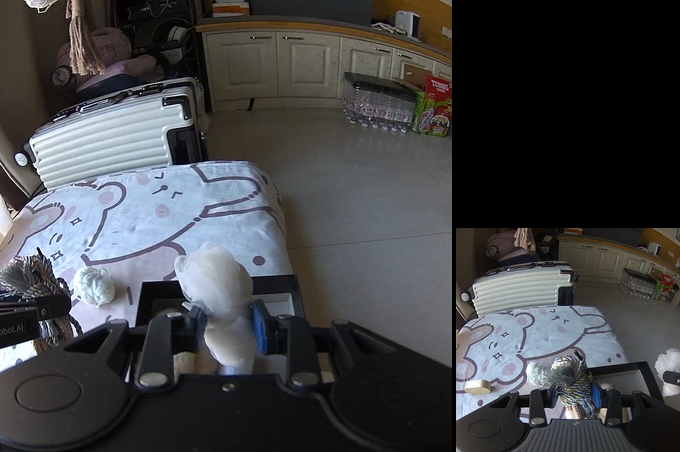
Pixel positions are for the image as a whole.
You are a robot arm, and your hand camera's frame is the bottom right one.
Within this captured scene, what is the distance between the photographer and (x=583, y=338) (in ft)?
1.49

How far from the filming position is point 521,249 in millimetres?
583

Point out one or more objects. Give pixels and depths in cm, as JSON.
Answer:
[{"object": "counter", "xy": [541, 338], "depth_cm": 44.5}, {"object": "ribbed cream suitcase", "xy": [521, 288], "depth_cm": 49.7}, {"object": "wooden block", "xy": [478, 387], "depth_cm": 26.2}, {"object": "black tray", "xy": [647, 376], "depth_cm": 30.5}]

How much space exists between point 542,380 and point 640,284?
1.37m

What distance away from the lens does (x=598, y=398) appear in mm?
98

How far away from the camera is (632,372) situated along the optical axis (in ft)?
1.16

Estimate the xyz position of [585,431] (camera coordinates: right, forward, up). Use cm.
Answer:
(0.8, 4.9, -4.3)

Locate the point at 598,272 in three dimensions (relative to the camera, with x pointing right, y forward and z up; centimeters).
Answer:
(33.0, 127.6, 76.4)

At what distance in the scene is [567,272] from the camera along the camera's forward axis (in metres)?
0.49

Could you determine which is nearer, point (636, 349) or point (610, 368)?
point (610, 368)

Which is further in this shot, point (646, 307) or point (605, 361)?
point (646, 307)

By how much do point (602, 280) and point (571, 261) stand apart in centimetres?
42.3

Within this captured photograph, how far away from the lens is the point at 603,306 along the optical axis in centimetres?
96.8

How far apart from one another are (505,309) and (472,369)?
31.7cm

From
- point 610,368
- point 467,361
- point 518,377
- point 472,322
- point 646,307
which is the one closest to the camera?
point 610,368

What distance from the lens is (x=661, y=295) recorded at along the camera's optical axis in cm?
123.3

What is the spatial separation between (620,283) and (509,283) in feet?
4.39

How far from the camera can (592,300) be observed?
1029mm
